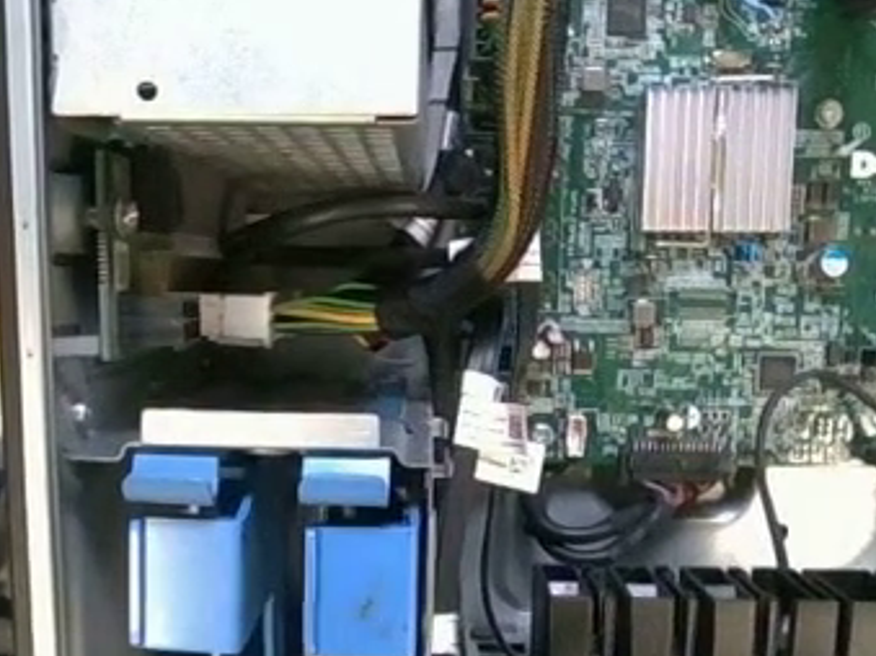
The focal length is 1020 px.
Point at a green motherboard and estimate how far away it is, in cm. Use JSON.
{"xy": [841, 205], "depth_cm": 30.9}
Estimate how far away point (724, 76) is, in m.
0.304
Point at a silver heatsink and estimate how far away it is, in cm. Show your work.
Pixel: (717, 153)
Edges: (642, 157), (792, 157)
Size in the image = 792 − 642 = 150 px
True size ≈ 4.3 cm
Depth = focal length × true size ÷ size in the image = 1020 × 4.3 ÷ 150 = 29.2 cm
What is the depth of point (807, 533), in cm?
33.8
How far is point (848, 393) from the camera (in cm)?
31.8
